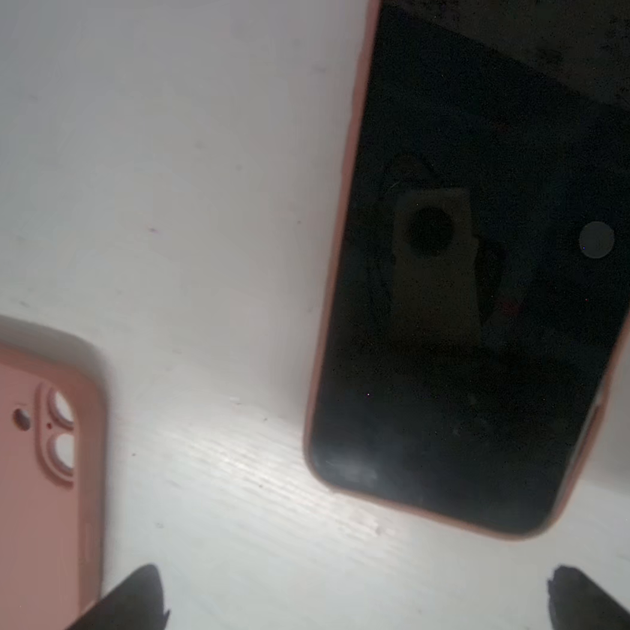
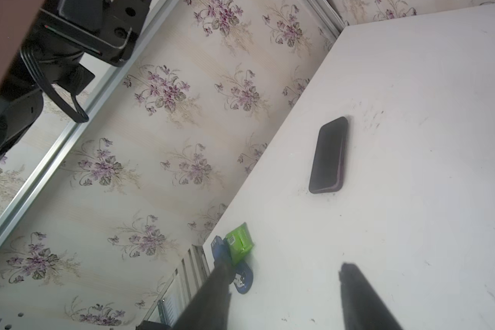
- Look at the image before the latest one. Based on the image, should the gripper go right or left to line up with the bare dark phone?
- right
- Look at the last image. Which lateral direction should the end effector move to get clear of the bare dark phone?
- left
